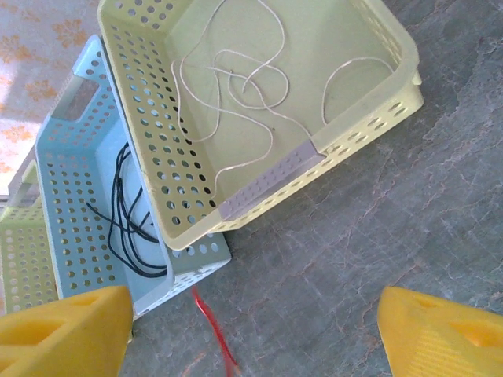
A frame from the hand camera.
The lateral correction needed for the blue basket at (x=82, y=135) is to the left.
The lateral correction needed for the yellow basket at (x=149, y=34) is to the left.
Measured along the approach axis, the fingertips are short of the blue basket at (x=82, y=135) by 36.7cm.
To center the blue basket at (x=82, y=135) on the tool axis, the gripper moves 25.3cm to the left and 5.7cm down.
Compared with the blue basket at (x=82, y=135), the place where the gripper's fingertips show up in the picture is lower.
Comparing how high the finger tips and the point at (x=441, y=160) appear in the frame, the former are lower.
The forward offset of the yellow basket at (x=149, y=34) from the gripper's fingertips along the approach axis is 34.6cm.
